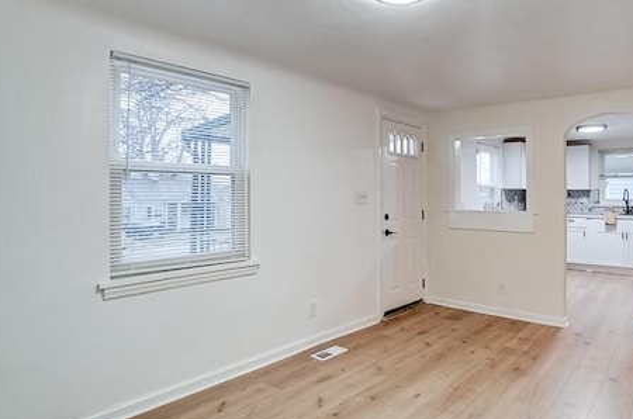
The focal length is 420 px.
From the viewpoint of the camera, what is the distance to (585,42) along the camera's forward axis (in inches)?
101

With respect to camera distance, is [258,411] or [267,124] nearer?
[258,411]

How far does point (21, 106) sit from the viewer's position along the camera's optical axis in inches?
88.8

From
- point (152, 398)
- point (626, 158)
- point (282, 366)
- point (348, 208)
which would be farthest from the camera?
point (626, 158)

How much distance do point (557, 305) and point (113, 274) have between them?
12.7 ft

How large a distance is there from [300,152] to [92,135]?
1524 mm

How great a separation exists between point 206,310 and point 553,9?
9.03 ft

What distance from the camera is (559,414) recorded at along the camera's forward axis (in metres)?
2.31

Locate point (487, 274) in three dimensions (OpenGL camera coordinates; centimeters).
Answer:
(190, -73, -450)

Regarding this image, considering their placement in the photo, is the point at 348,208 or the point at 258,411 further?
the point at 348,208

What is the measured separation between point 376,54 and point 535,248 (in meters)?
2.64

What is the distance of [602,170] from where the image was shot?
23.8 ft

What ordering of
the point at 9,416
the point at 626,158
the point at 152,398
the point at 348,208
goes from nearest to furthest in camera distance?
the point at 9,416 < the point at 152,398 < the point at 348,208 < the point at 626,158

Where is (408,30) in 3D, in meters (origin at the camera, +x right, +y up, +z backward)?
(0.56, 1.07, -2.51)

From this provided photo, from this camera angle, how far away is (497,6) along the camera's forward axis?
2.14m

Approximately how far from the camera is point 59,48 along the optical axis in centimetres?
237

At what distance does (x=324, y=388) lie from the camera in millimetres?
2809

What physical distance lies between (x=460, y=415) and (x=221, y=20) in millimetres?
2660

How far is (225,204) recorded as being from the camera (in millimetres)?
3069

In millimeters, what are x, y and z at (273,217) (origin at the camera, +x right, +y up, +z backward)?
(-316, -63, -3330)

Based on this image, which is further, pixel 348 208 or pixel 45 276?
pixel 348 208

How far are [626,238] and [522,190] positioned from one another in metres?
1.78

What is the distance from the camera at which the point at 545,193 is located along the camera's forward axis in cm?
407
